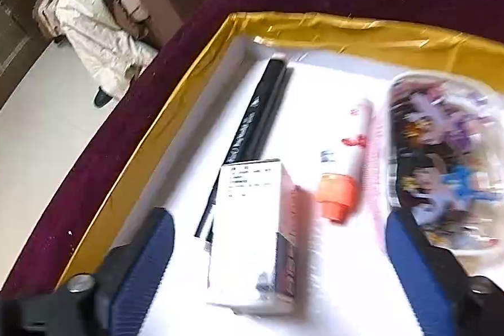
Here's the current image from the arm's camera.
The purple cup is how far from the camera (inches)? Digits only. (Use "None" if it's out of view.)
None
